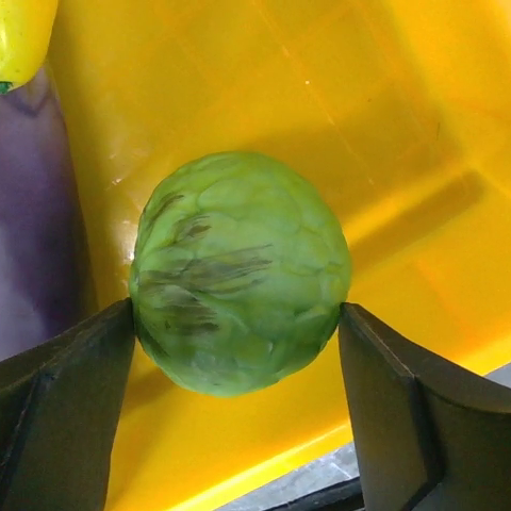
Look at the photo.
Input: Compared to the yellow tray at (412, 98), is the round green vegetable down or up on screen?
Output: down
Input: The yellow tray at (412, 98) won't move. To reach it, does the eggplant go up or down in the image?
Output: up
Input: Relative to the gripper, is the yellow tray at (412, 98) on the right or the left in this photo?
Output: right
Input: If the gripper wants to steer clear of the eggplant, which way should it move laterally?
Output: right
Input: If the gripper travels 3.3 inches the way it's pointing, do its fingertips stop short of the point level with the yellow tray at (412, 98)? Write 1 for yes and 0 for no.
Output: 0
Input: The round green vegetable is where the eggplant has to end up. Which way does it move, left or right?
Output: right
